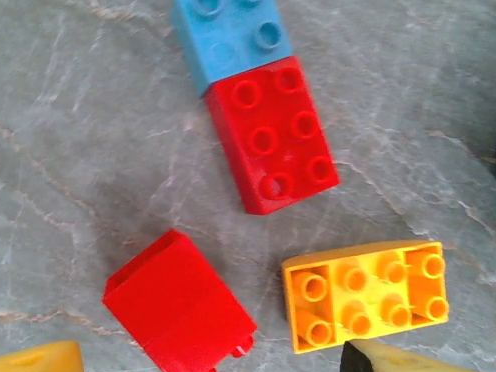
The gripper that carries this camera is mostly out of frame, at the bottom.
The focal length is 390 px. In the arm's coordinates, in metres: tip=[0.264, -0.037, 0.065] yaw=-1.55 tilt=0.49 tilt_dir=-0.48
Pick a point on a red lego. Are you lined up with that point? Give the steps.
Red lego: pixel (180, 321)
Going straight down, the gripper lands at: (189, 329)
Error right in the picture ~ -0.003 m
Error up in the picture ~ 0.003 m
Picture right, in the arm's axes = (cos(yaw), sin(yaw)) = (cos(-1.55), sin(-1.55)) = (0.021, -1.000)
Picture up, in the arm's axes = (-sin(yaw), cos(yaw)) = (1.000, 0.021)
Move = error right * picture right + error up * picture up = -0.003 * (0.021, -1.000) + 0.003 * (1.000, 0.021) = (0.003, 0.003) m
Target = tip + move = (0.264, -0.037) + (0.003, 0.003) = (0.267, -0.034) m
Distance to move = sqrt(0.003**2 + 0.003**2) = 0.004 m
Lined up (within 0.02 m)? 0.004 < 0.02, so yes
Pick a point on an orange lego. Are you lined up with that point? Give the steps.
Orange lego: pixel (364, 296)
Going straight down, the gripper lands at: (189, 329)
Error right in the picture ~ 0.067 m
Error up in the picture ~ 0.004 m
Picture right, in the arm's axes = (cos(yaw), sin(yaw)) = (cos(-1.55), sin(-1.55)) = (0.021, -1.000)
Picture up, in the arm's axes = (-sin(yaw), cos(yaw)) = (1.000, 0.021)
Move = error right * picture right + error up * picture up = 0.067 * (0.021, -1.000) + 0.004 * (1.000, 0.021) = (0.005, -0.067) m
Target = tip + move = (0.264, -0.037) + (0.005, -0.067) = (0.269, -0.104) m
Distance to move = sqrt(0.005**2 + (-0.067)**2) = 0.067 m
Lined up (within 0.02 m)? 0.067 >= 0.02, so no
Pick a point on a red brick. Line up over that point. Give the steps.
Red brick: pixel (274, 137)
Going straight down, the gripper lands at: (189, 329)
Error right in the picture ~ 0.031 m
Error up in the picture ~ 0.060 m
Picture right, in the arm's axes = (cos(yaw), sin(yaw)) = (cos(-1.55), sin(-1.55)) = (0.021, -1.000)
Picture up, in the arm's axes = (-sin(yaw), cos(yaw)) = (1.000, 0.021)
Move = error right * picture right + error up * picture up = 0.031 * (0.021, -1.000) + 0.060 * (1.000, 0.021) = (0.061, -0.030) m
Target = tip + move = (0.264, -0.037) + (0.061, -0.030) = (0.325, -0.067) m
Distance to move = sqrt(0.061**2 + (-0.030)**2) = 0.068 m
Lined up to begin with (within 0.02 m)? 0.068 >= 0.02, so no
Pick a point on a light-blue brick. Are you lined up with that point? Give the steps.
Light-blue brick: pixel (231, 27)
Going straight down, the gripper lands at: (189, 329)
Error right in the picture ~ 0.018 m
Error up in the picture ~ 0.097 m
Picture right, in the arm's axes = (cos(yaw), sin(yaw)) = (cos(-1.55), sin(-1.55)) = (0.021, -1.000)
Picture up, in the arm's axes = (-sin(yaw), cos(yaw)) = (1.000, 0.021)
Move = error right * picture right + error up * picture up = 0.018 * (0.021, -1.000) + 0.097 * (1.000, 0.021) = (0.097, -0.016) m
Target = tip + move = (0.264, -0.037) + (0.097, -0.016) = (0.361, -0.053) m
Distance to move = sqrt(0.097**2 + (-0.016)**2) = 0.098 m
Lined up (within 0.02 m)? 0.098 >= 0.02, so no
